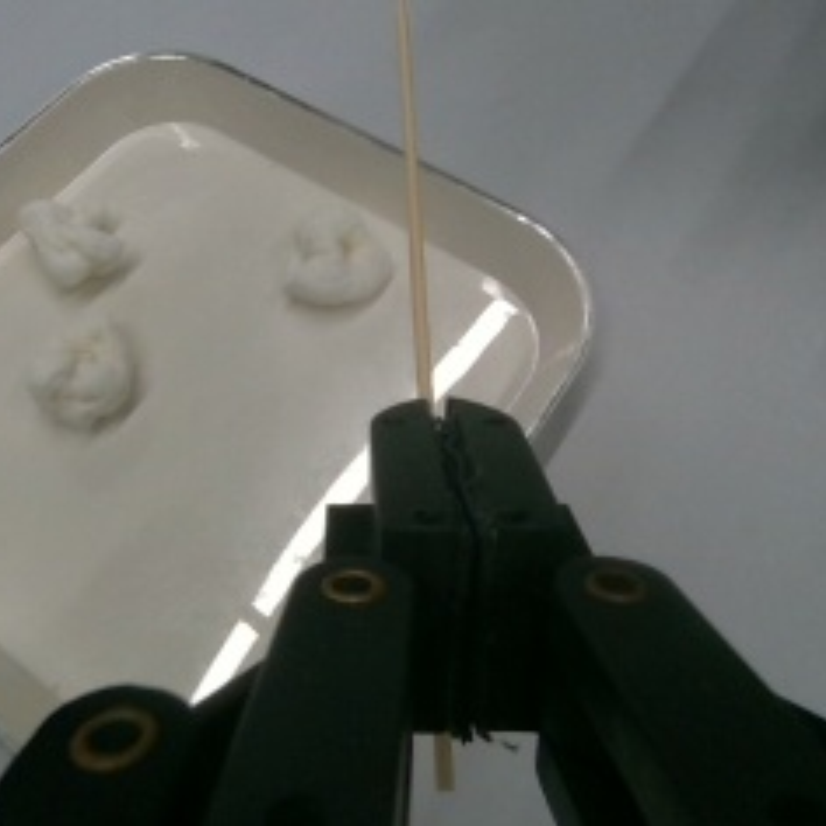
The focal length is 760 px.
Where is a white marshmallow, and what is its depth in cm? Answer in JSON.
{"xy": [337, 271], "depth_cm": 17.8}
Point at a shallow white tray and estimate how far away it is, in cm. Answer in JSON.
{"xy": [75, 561], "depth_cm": 16.3}
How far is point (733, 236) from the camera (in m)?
0.195
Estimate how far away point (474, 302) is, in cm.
18.6
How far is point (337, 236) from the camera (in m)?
0.181
